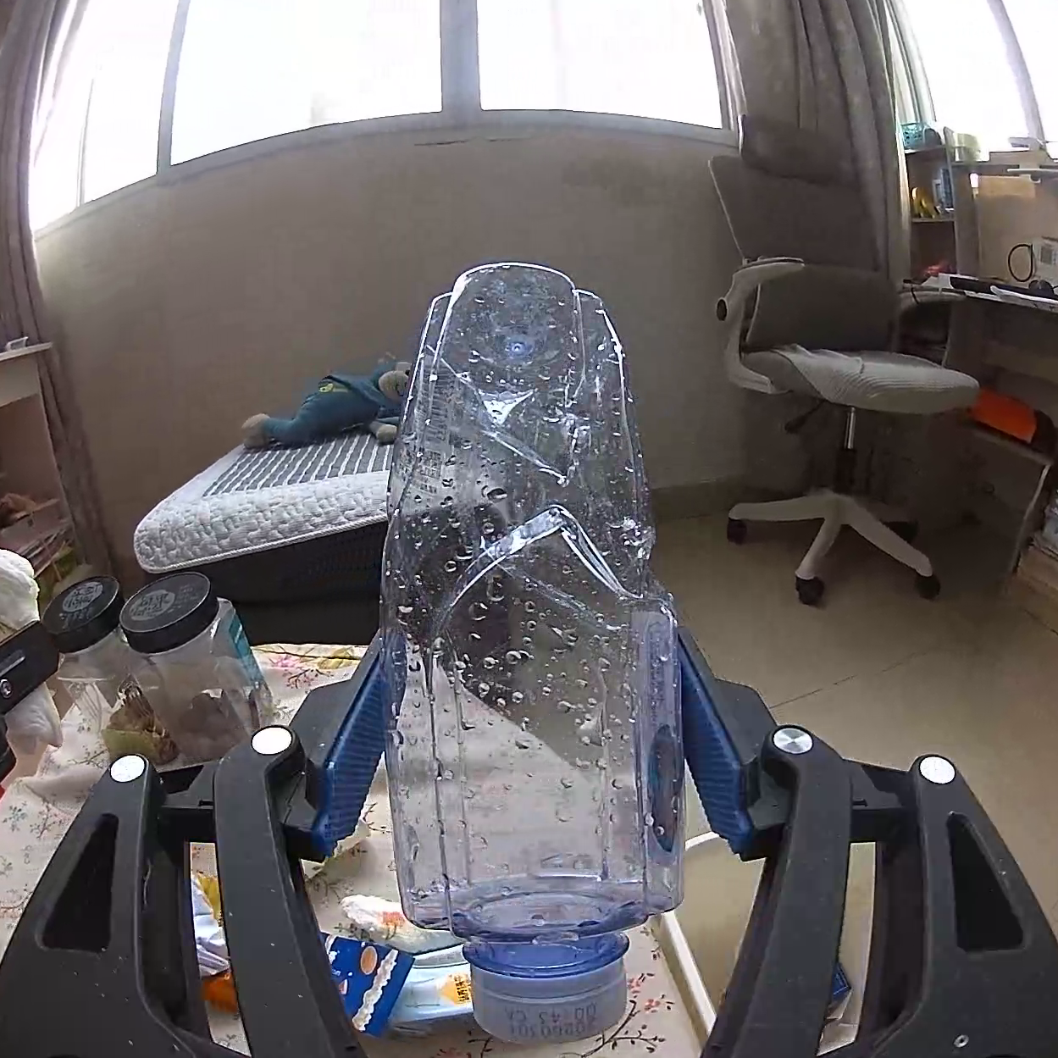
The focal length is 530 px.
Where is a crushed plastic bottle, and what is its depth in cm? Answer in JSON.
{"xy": [533, 750], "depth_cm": 8.3}
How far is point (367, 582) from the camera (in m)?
0.656
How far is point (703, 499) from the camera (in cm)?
141.9
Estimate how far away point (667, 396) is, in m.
1.315
